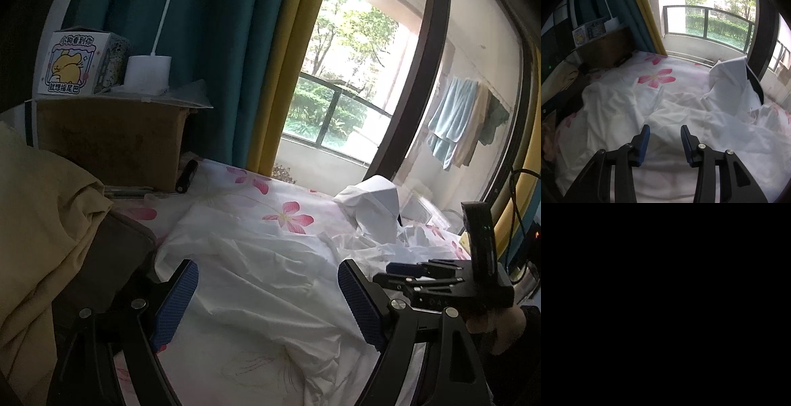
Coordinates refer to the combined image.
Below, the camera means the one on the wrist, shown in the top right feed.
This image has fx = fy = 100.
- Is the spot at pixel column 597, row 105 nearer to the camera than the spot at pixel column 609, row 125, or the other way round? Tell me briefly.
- Looks like the spot at pixel column 609, row 125.
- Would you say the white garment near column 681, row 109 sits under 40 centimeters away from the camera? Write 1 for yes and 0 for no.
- 1
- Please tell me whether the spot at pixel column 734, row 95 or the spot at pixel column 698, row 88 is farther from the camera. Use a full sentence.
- The farther one is the spot at pixel column 698, row 88.
